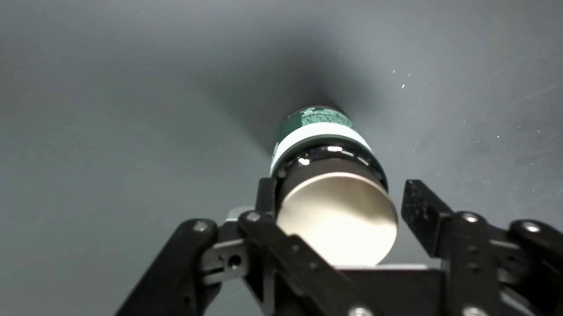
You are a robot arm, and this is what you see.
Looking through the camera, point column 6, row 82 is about 24.1 cm away.
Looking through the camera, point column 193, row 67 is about 23.5 cm away.
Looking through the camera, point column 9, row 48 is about 23.2 cm away.
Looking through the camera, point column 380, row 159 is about 26.0 cm away.
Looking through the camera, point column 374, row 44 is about 22.7 cm away.
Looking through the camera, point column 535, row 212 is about 27.6 cm away.
